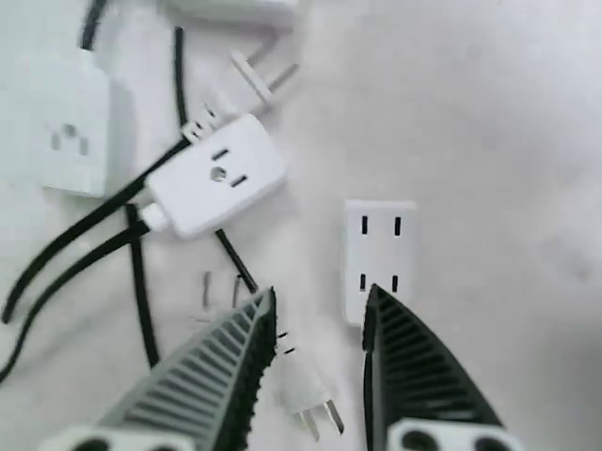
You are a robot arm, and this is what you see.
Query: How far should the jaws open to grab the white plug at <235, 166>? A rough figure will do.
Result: 3 cm or so.
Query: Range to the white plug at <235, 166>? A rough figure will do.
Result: Estimated at 17 cm.
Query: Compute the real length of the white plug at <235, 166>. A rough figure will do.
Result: Maybe 6 cm.
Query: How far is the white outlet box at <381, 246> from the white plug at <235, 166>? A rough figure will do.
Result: Approximately 7 cm.
